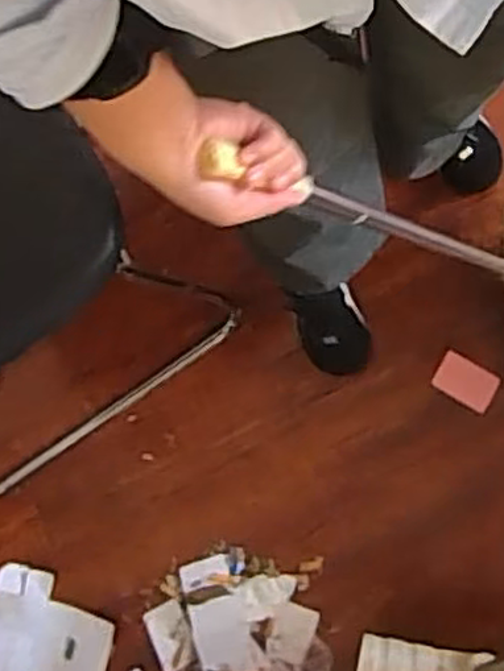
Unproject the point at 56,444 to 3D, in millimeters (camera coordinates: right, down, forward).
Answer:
(-280, 150, 1315)

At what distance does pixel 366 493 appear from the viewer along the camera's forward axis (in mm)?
1202

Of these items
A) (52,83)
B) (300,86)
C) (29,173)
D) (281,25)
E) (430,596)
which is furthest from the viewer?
(430,596)

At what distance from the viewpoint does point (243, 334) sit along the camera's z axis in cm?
124.0

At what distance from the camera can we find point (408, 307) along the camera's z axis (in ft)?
3.929

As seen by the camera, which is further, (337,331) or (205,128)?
(337,331)

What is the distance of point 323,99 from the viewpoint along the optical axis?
0.719 m

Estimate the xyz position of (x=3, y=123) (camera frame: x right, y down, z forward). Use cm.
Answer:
(-27.6, -23.9, 94.6)

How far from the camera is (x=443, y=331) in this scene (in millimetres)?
1188

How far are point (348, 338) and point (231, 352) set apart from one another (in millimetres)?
180

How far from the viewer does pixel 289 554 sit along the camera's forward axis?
121.7 cm

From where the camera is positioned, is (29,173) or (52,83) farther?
(29,173)

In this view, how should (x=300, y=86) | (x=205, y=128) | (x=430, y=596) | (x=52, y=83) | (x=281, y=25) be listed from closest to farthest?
(x=281, y=25), (x=52, y=83), (x=205, y=128), (x=300, y=86), (x=430, y=596)

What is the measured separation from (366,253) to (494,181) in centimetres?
23.5

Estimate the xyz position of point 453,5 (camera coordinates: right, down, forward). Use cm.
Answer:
(11.6, -19.1, 45.6)

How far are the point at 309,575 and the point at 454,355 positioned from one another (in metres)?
0.354

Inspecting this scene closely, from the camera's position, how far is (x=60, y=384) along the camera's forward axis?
1.342 meters

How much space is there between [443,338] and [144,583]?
20.92 inches

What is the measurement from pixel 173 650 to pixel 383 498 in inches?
13.57

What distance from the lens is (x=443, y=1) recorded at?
453 millimetres

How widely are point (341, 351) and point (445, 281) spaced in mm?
184

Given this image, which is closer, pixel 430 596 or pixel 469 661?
pixel 469 661

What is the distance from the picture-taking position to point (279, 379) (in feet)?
4.045
